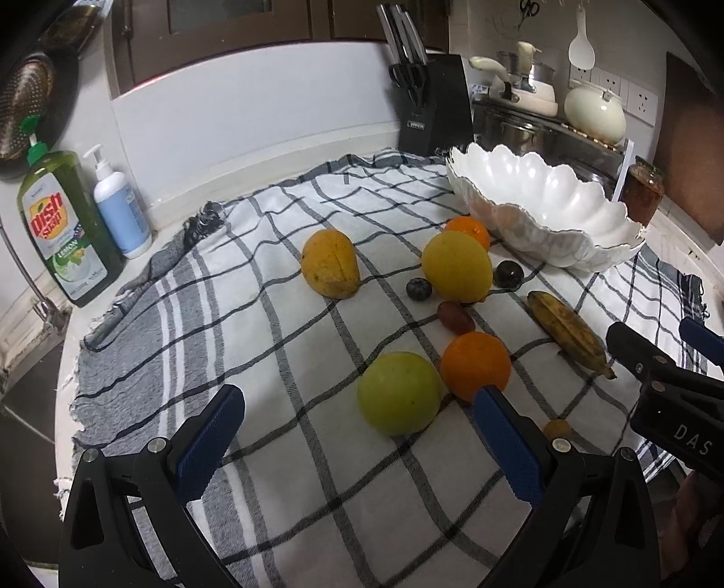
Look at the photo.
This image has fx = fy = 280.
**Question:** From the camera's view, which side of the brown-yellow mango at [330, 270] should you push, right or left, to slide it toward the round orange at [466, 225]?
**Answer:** Left.

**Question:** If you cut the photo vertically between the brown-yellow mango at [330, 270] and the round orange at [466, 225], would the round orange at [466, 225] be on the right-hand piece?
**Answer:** Yes.

